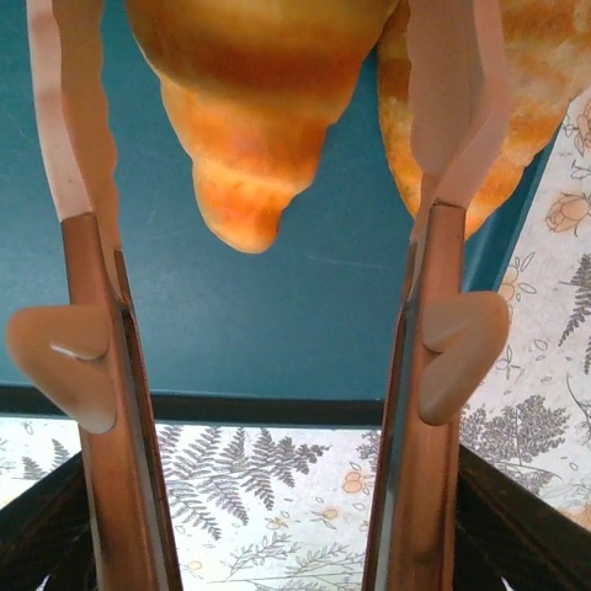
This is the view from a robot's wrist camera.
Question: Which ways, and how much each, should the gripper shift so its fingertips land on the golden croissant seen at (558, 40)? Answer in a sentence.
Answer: The end effector reaches the golden croissant seen at (558, 40) with its fingertips after moving 3.1in right, 3.0in up and 2.9in forward.

